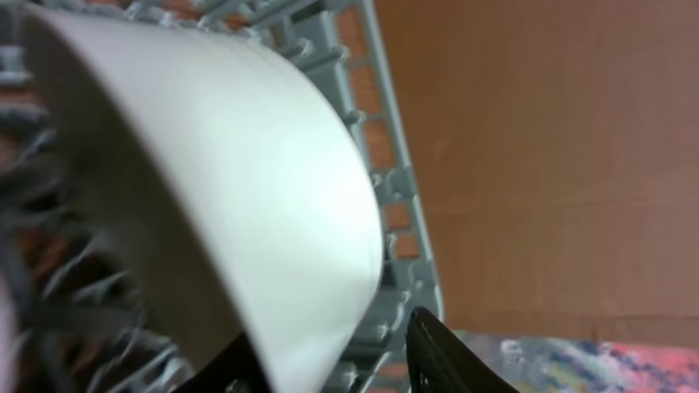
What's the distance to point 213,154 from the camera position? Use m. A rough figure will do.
0.07
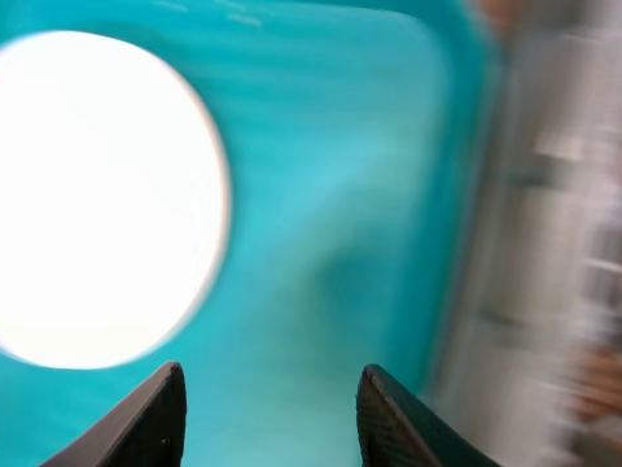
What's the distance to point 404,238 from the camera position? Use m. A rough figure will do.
0.22
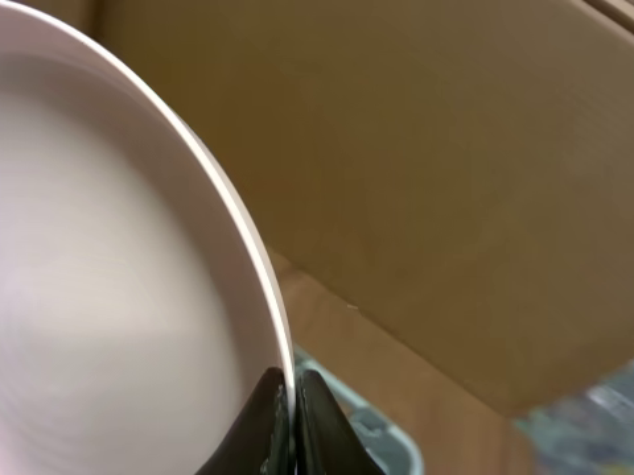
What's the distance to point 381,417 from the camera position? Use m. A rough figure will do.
0.38
